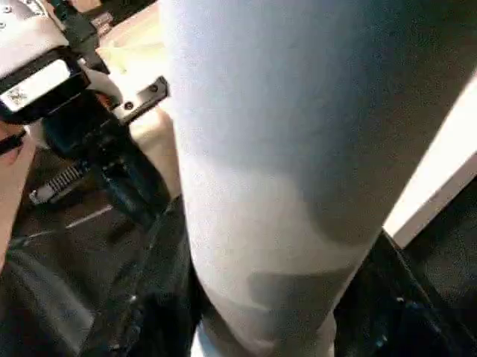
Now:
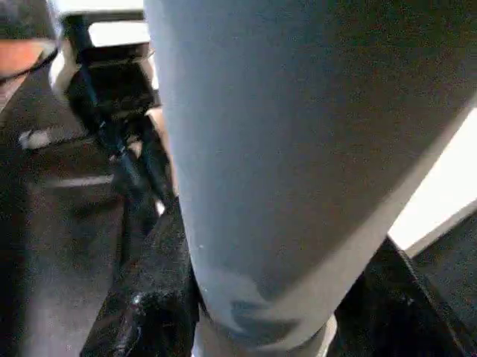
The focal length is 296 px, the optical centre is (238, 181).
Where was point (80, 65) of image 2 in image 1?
[41, 121]
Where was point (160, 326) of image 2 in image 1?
on the gripper
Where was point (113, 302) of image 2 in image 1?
on the gripper
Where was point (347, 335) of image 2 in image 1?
on the gripper
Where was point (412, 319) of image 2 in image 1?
on the gripper
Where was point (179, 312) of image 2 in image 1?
on the gripper
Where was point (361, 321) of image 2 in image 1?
on the gripper
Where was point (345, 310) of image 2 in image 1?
on the gripper
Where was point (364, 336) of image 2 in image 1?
on the gripper
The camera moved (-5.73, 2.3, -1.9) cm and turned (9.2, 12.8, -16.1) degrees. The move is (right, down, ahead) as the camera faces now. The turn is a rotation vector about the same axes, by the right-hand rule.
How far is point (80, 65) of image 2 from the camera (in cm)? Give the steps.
Match in image 1: (41, 121)
Lens distortion: small
Corrected for the turn = (41, 121) rotated by (-9.2, -12.8, 16.1) degrees = (-38, 92)
Parallax in x = -38 - 80 = -118 px
Pixels from centre = -38 - 238 = -276 px
Depth = (focal length * move right - pixels from centre * move ahead) / parallax = (296 * (-5.73) - (-276) * (-1.9)) / (-118) = (-1696.08 - 524.4) / (-118) = -2220.48 / (-118) = 18.8 cm
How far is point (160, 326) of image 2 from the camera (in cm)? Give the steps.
Match in image 1: it moves with the camera, so can't triangulate
Depth ≈ 6.4 cm
